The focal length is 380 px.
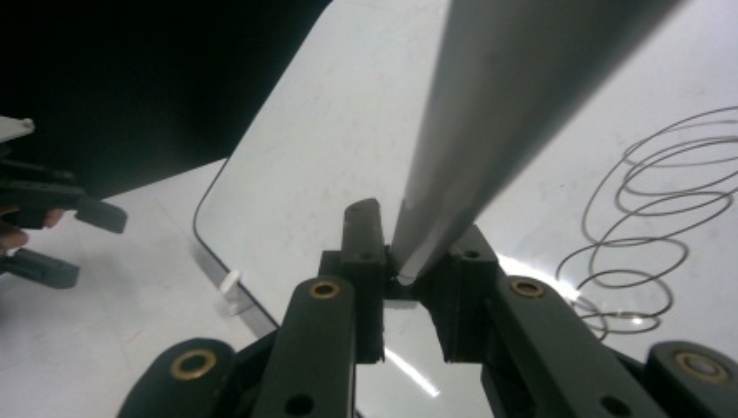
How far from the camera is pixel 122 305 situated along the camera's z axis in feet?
1.109

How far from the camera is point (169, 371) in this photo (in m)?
0.054

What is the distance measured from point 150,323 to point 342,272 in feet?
1.016

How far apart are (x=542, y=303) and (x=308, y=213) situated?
239 mm

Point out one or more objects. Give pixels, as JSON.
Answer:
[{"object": "grey marker", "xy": [486, 131]}]

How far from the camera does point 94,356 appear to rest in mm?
292

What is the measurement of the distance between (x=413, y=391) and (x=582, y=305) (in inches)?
3.66

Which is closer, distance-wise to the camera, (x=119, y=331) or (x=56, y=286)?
(x=56, y=286)

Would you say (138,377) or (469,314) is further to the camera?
(138,377)

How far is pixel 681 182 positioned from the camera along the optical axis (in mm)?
166

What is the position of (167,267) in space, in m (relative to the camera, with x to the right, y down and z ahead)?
(-0.202, 0.059, 0.380)

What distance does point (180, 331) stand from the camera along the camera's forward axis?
1.009 ft

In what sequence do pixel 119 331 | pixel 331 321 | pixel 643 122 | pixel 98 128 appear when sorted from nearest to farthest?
pixel 331 321, pixel 643 122, pixel 119 331, pixel 98 128

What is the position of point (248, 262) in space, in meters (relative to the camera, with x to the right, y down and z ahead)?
(-0.099, 0.044, 0.311)

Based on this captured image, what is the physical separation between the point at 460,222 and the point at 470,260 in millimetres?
16

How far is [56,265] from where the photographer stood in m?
0.279

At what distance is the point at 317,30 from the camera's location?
0.395 metres

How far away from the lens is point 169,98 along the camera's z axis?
0.566 metres
